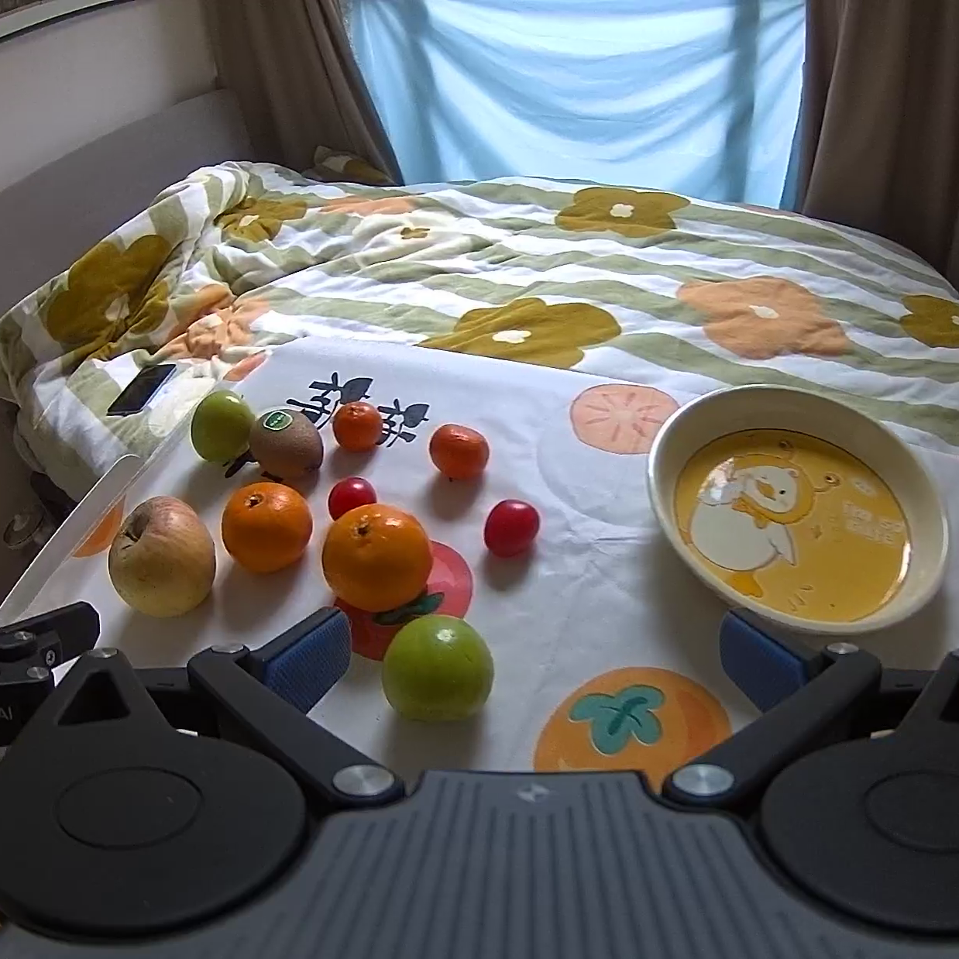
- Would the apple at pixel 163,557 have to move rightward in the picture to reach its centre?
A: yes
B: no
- A
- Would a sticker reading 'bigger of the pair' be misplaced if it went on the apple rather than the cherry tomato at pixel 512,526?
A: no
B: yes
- A
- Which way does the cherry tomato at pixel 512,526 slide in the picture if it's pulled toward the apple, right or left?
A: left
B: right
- A
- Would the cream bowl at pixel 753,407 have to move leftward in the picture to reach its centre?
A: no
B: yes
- B
